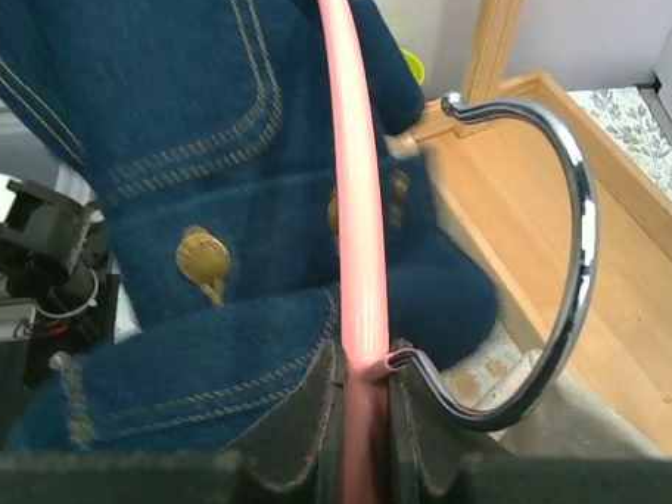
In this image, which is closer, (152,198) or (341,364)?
(341,364)

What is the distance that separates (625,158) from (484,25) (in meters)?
0.23

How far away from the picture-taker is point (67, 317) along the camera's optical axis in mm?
610

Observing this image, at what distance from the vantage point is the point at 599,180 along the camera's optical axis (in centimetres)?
70.7

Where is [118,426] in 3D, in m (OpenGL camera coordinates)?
(-0.078, -0.063, -0.210)

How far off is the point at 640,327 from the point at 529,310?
14.1 centimetres

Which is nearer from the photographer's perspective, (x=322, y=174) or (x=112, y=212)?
(x=112, y=212)

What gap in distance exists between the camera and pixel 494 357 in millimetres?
580

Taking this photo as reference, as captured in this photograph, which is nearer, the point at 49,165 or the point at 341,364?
the point at 341,364

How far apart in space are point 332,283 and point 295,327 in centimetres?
3.0

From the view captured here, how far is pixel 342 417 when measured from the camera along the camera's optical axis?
0.09 m

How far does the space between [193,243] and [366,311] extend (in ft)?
0.29

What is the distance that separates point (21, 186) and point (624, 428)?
519 millimetres

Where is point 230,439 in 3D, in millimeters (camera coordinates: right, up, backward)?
(-36, -64, -198)

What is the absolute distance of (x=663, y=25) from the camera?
0.79m

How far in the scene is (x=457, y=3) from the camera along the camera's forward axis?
74.4cm

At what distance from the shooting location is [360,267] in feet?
0.47

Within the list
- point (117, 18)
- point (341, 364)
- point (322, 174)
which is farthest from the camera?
point (322, 174)

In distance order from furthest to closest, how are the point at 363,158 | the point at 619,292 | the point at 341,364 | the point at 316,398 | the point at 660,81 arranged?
the point at 660,81 > the point at 619,292 > the point at 363,158 > the point at 341,364 > the point at 316,398

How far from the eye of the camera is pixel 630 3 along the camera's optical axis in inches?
29.81

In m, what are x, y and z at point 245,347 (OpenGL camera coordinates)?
(-0.031, -0.033, -0.200)

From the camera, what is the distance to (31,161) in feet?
2.50

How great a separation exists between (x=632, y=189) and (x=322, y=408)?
26.48 inches
